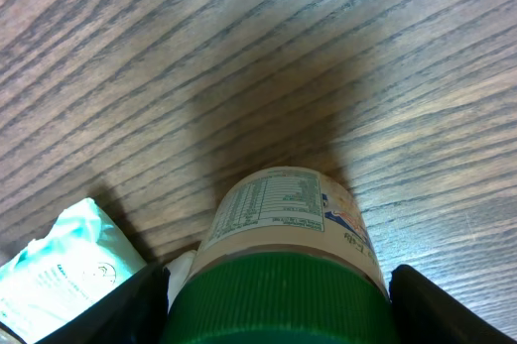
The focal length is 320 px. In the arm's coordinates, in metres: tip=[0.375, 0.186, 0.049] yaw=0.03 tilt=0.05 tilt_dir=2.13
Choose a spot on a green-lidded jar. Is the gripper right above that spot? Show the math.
Green-lidded jar: pixel (284, 286)
Where the gripper would land: (290, 194)
Gap right in the image ≈ -0.001 m
Gap up in the image ≈ 0.016 m, after correcting for the viewing angle (in raw pixels, the point is below the landing spot)
Image right, in the arm's axes = (cos(yaw), sin(yaw)) = (cos(0.03), sin(0.03)) = (1.000, 0.030)
Image up, in the arm's axes = (-sin(yaw), cos(yaw)) = (-0.030, 1.000)
Move = gap right × image right + gap up × image up = -0.001 × (1.000, 0.030) + 0.016 × (-0.030, 1.000) = (-0.001, 0.016) m
Target = tip + move = (0.375, 0.186) + (-0.001, 0.016) = (0.374, 0.202) m
Length of the move = √((-0.001)² + 0.016²) = 0.016 m
Lined up (within 0.02 m)? 0.016 < 0.02, so yes
